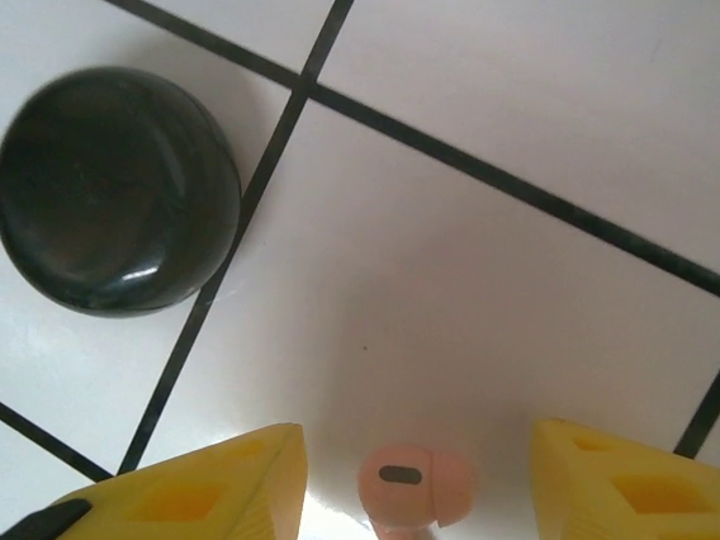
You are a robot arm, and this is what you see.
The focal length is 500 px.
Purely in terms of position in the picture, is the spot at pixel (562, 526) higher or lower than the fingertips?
lower
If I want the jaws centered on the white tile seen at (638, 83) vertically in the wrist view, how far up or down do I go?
up by 6.1 centimetres
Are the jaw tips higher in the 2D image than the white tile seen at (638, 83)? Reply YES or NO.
NO
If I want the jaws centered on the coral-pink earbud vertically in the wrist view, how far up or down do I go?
down by 0.5 centimetres
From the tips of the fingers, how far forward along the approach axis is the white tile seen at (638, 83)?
about 3.1 centimetres
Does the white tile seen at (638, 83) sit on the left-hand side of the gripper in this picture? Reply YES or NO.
NO
